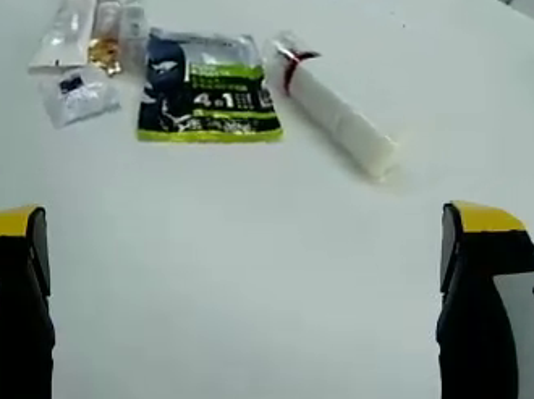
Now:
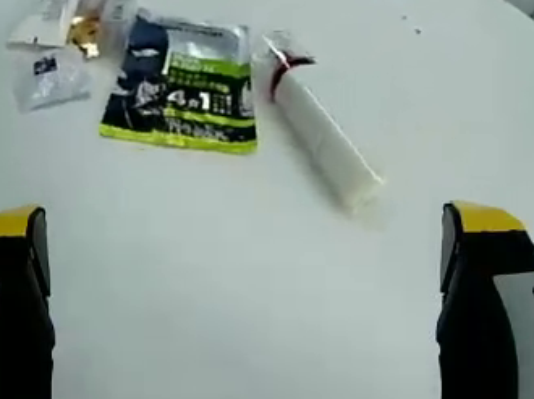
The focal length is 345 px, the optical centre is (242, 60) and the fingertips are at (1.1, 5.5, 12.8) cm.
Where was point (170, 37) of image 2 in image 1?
[185, 50]
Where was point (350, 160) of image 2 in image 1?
[368, 134]
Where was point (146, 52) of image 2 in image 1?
[164, 65]
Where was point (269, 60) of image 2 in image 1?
[278, 60]
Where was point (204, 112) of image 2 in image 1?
[230, 109]
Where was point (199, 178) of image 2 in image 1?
[234, 168]
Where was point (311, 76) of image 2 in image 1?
[320, 67]
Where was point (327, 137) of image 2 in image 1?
[344, 117]
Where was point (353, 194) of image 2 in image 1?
[377, 164]
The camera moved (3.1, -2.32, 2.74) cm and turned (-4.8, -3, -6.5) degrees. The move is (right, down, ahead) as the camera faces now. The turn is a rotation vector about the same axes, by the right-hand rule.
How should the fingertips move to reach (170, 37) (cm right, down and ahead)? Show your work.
In image 1: (185, 50)
Lens distortion: small
Without the rotation = (185, 50) rotated by (4.8, 3, 6.5) degrees = (206, 16)
Parallax in x = 206 − 170 = 36 px
Pixels from centre = 206 − 242 = -36 px
Depth = (focal length × move right − pixels from centre × move ahead) ÷ parallax = (345 × 3.1 − (-36) × 2.74) ÷ 36 = (1069.5 − (-98.64)) ÷ 36 = 1168.14 ÷ 36 = 32.4 cm
Right of the camera = (x − centre x) × depth ÷ focal length = (170 − 242) × 32.4 ÷ 345 = -6.8 cm
Down from the camera = (y − centre y) × depth ÷ focal length = (37 − 60) × 32.4 ÷ 345 = -2.2 cm
Offset = (right, down, depth) − fingertips = (-6.8, -2.2, 32.4) − (1.1, 5.5, 12.8) = (-7.9, -7.7, 19.6) cm
Would the fingertips close on that exact spot? no
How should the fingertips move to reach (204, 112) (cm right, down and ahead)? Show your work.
In image 1: (230, 109)
Lens distortion: small
Without the rotation = (230, 109) rotated by (4.8, 3, 6.5) degrees = (244, 79)
Parallax in x = 244 − 204 = 40 px
Pixels from centre = 244 − 242 = 2 px
Depth = (focal length × move right − pixels from centre × move ahead) ÷ parallax = (345 × 3.1 − 2 × 2.74) ÷ 40 = (1069.5 − 5.48) ÷ 40 = 1064.02 ÷ 40 = 26.6 cm
Right of the camera = (x − centre x) × depth ÷ focal length = (204 − 242) × 26.6 ÷ 345 = -2.9 cm
Down from the camera = (y − centre y) × depth ÷ focal length = (112 − 60) × 26.6 ÷ 345 = 4.0 cm
Offset = (right, down, depth) − fingertips = (-2.9, 4.0, 26.6) − (1.1, 5.5, 12.8) = (-4.0, -1.5, 13.8) cm
Would the fingertips close on that exact spot? no
